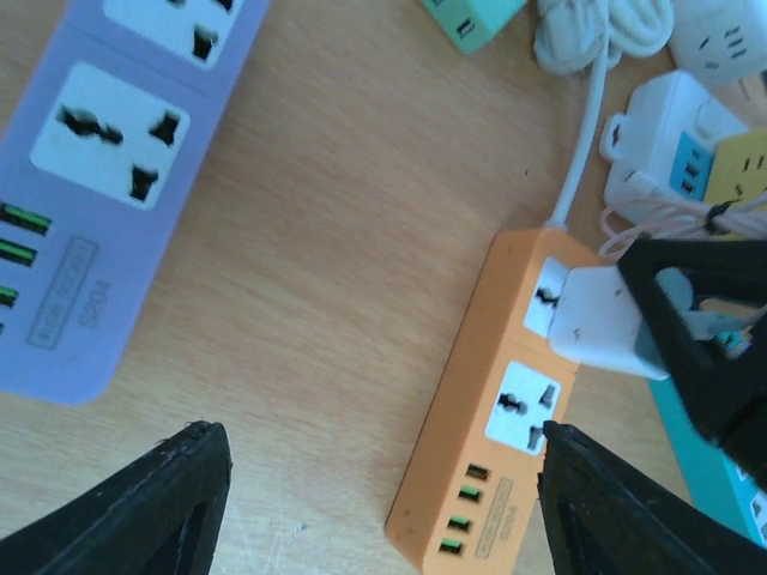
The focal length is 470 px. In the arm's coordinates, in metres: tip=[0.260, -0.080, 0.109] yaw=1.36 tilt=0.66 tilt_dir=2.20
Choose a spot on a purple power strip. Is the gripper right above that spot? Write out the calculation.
Purple power strip: at (108, 138)
Spot straight below the gripper: (265, 372)
Offset right in the image ≈ -0.054 m
Offset up in the image ≈ 0.077 m
Image right, in the arm's axes = (cos(yaw), sin(yaw)) = (cos(1.36), sin(1.36)) = (0.209, 0.978)
Image up, in the arm's axes = (-sin(yaw), cos(yaw)) = (-0.978, 0.209)
Move = offset right * image right + offset up * image up = -0.054 * (0.209, 0.978) + 0.077 * (-0.978, 0.209) = (-0.087, -0.037) m
Goal = tip + move = (0.260, -0.080) + (-0.087, -0.037) = (0.173, -0.117) m
Distance to move = sqrt((-0.087)^2 + (-0.037)^2) = 0.095 m
Lined up (within 0.02 m)? 0.095 >= 0.02, so no
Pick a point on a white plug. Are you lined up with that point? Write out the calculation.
White plug: at (717, 42)
Spot straight below the gripper: (265, 372)
Offset right in the image ≈ 0.246 m
Offset up in the image ≈ 0.177 m
Image right, in the arm's axes = (cos(yaw), sin(yaw)) = (cos(1.36), sin(1.36)) = (0.209, 0.978)
Image up, in the arm's axes = (-sin(yaw), cos(yaw)) = (-0.978, 0.209)
Move = offset right * image right + offset up * image up = 0.246 * (0.209, 0.978) + 0.177 * (-0.978, 0.209) = (-0.122, 0.278) m
Goal = tip + move = (0.260, -0.080) + (-0.122, 0.278) = (0.138, 0.198) m
Distance to move = sqrt((-0.122)^2 + 0.278^2) = 0.304 m
Lined up (within 0.02 m)? 0.304 >= 0.02, so no
